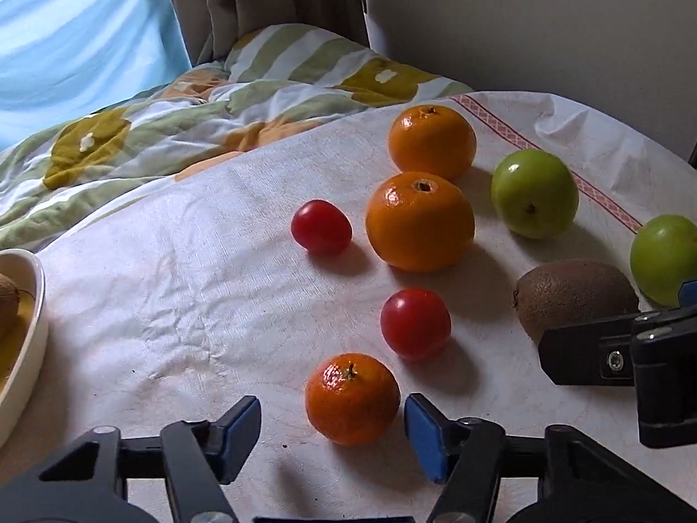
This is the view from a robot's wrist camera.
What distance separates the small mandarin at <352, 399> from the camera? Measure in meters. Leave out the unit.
0.136

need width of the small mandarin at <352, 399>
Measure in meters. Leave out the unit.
0.033

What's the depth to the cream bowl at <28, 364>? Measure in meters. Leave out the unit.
0.180

